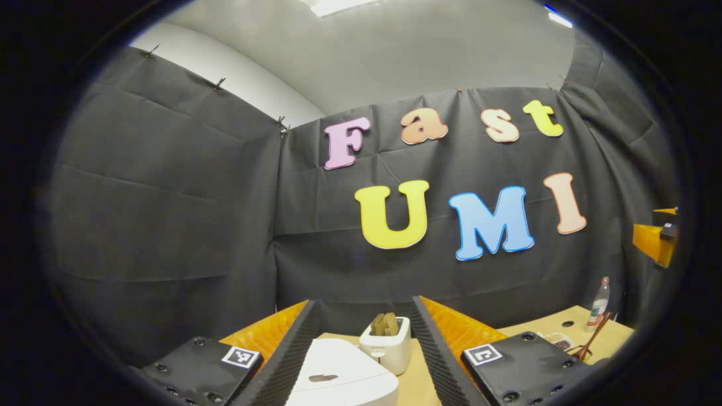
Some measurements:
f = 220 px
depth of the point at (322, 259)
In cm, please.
100.1
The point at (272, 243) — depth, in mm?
1156
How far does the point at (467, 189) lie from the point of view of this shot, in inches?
31.9
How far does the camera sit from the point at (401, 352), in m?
0.439
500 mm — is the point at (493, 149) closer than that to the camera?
no
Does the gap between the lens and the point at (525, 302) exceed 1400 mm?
no
